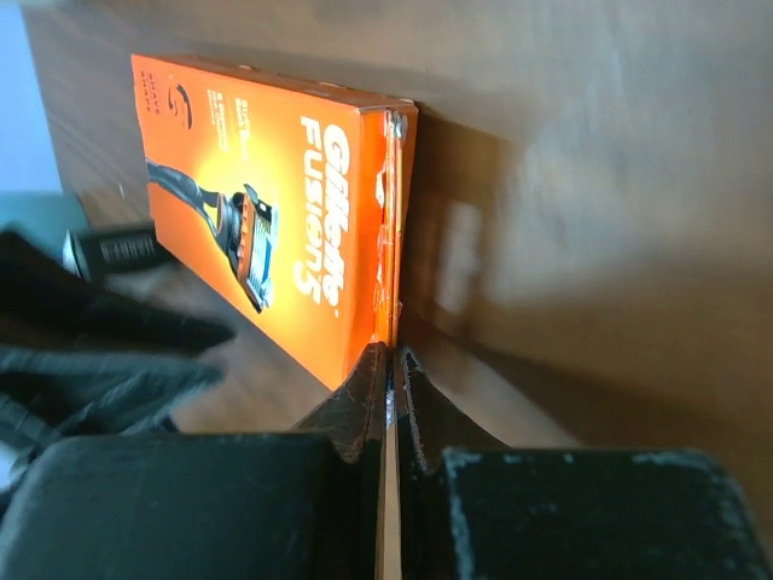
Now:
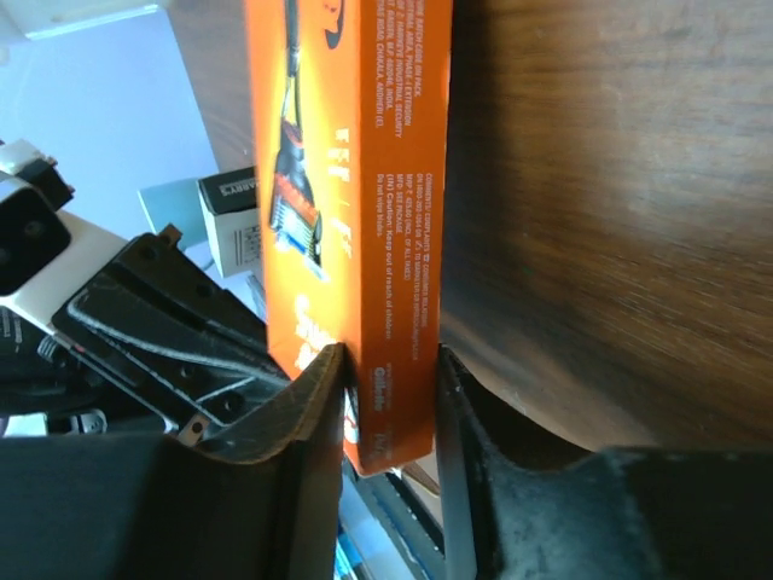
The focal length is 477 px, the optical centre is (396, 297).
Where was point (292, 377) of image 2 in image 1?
hidden
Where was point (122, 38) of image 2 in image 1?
out of view
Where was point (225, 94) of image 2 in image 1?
[104, 123]
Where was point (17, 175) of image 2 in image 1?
out of view
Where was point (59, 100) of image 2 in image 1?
out of view
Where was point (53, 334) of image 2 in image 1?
out of view
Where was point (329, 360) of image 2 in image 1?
on the gripper
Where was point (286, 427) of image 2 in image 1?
on the gripper
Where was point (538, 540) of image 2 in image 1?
on the gripper
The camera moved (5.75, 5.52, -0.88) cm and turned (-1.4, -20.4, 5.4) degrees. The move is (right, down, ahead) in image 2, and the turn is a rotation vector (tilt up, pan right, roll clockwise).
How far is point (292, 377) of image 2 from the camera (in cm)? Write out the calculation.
Same point in image 1: hidden, so can't triangulate
Depth ≈ 19.2 cm
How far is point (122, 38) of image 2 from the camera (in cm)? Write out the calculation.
Same point in image 1: out of view, so can't triangulate
Depth ≈ 55.5 cm
